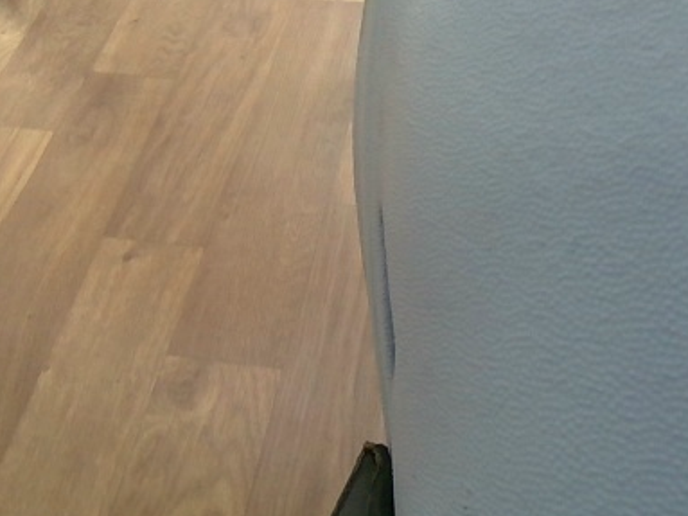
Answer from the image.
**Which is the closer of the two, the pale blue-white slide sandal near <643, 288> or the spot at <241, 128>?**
The pale blue-white slide sandal near <643, 288>.

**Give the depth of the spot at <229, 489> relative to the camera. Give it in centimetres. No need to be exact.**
Somewhere near 53 cm.

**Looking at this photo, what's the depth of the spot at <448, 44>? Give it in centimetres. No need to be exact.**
Roughly 7 cm.

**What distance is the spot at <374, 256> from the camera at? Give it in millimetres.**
Around 86 mm.

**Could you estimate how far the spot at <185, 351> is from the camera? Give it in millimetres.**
Close to 614 mm.

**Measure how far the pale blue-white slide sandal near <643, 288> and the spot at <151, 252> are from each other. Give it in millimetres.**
My estimate is 661 mm.

